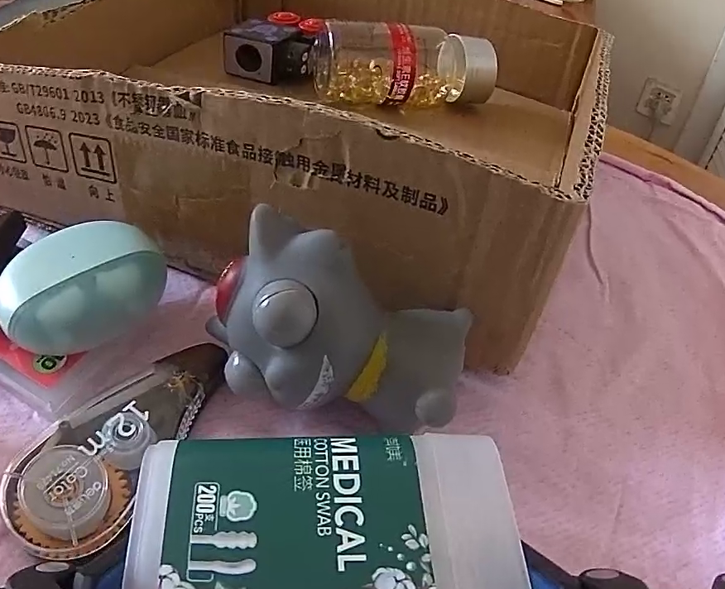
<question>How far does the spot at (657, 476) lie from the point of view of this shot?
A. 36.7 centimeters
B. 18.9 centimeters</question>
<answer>B</answer>
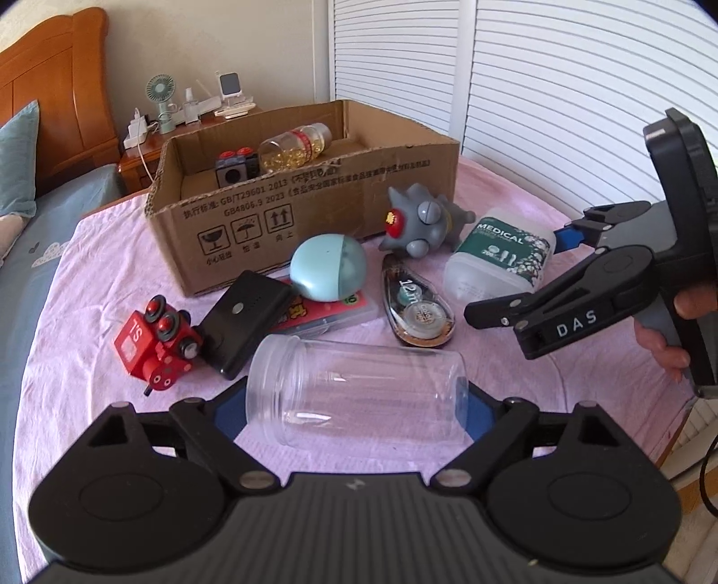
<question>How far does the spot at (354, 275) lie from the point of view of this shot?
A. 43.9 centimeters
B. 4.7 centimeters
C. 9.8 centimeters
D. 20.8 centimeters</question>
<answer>D</answer>
